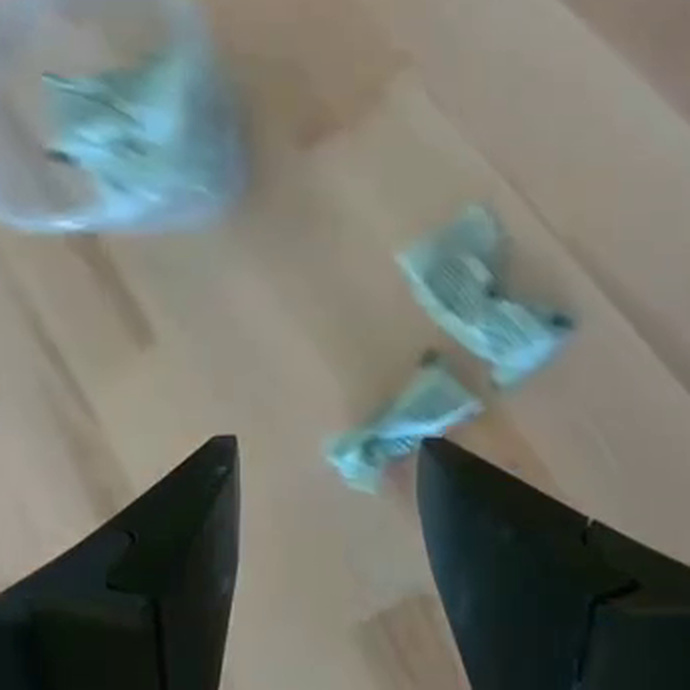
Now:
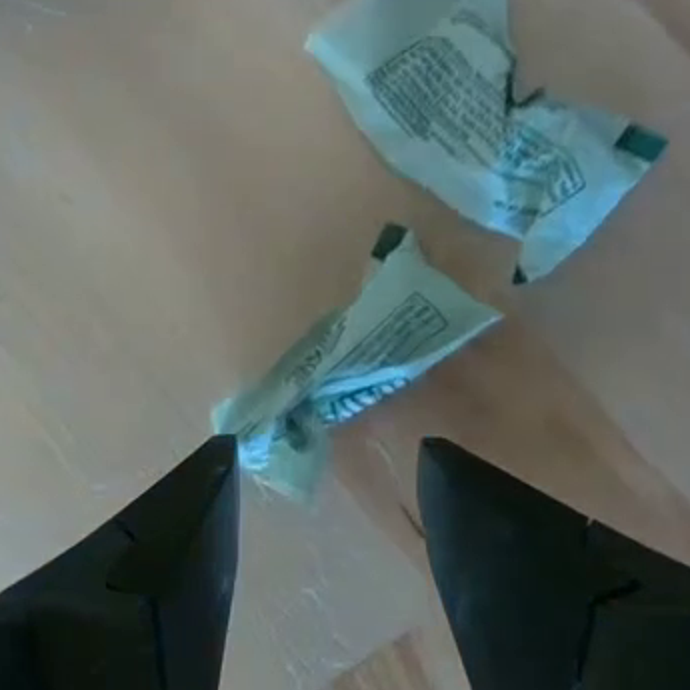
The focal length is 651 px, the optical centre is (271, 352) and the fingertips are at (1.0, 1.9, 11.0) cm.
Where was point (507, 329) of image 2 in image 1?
[488, 411]
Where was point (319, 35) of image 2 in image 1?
[403, 255]
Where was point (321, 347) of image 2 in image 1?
[386, 411]
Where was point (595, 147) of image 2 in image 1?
[533, 322]
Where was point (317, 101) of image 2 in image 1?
[400, 285]
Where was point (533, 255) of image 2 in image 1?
[499, 372]
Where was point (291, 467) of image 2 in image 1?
[368, 477]
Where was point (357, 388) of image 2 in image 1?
[405, 435]
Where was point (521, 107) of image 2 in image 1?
[497, 300]
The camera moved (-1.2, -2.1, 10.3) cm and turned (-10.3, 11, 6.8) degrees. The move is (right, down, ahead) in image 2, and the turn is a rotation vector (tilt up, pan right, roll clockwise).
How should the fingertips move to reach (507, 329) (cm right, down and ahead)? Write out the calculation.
Same point in image 1: (488, 411)
Lens distortion: small
Corrected for the turn = (488, 411) rotated by (10.3, -11, -6.8) degrees = (355, 276)
Parallax in x = 355 - 507 = -152 px
Pixels from centre = 355 - 271 = 84 px
Depth = (focal length × move right - pixels from centre × move ahead) / parallax = (651 × (-1.2) - 84 × 10.3) / (-152) = (-781.2 - 865.2) / (-152) = -1646.4 / (-152) = 10.8 cm
Right of the camera = (x - centre x) × depth / focal length = (507 - 271) × 10.8 / 651 = 3.9 cm
Down from the camera = (y - centre y) × depth / focal length = (329 - 352) × 10.8 / 651 = -0.4 cm
Offset = (right, down, depth) - fingertips = (3.9, -0.4, 10.8) - (1.0, 1.9, 11.0) = (2.9, -2.3, -0.2) cm
If I closed now, would that point be between the fingertips? no
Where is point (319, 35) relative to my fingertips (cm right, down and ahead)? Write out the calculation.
Same point in image 1: (403, 255)
Lens distortion: small
Corrected for the turn = (403, 255) rotated by (10.3, -11, -6.8) degrees = (260, 126)
Parallax in y = 126 - 35 = 91 px
Pixels from centre = 126 - 352 = -226 px
Depth = (focal length × move down - pixels from centre × move ahead) / parallax = (651 × (-2.1) - (-226) × 10.3) / 91 = (-1367.1 - (-2327.8)) / 91 = 960.7 / 91 = 10.6 cm
Right of the camera = (x - centre x) × depth / focal length = (319 - 271) × 10.6 / 651 = 0.8 cm
Down from the camera = (y - centre y) × depth / focal length = (35 - 352) × 10.6 / 651 = -5.2 cm
Offset = (right, down, depth) - fingertips = (0.8, -5.2, 10.6) - (1.0, 1.9, 11.0) = (-0.2, -7.1, -0.4) cm
If I closed now, would that point be between the fingertips? no
